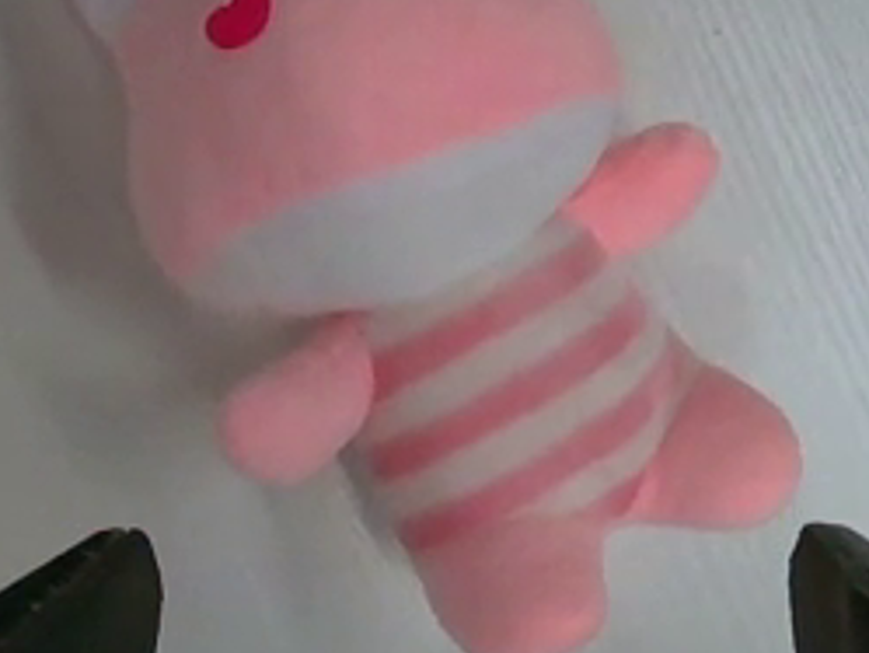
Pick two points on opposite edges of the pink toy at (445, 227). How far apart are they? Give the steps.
Physical span ≈ 11.6 cm
Endpoints: (232, 309), (695, 131)
Apparent span = sqrt((695 - 232)^2 + (309 - 131)^2) = 496 px
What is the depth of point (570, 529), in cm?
31.2
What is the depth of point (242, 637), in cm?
36.4
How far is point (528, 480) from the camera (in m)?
0.308
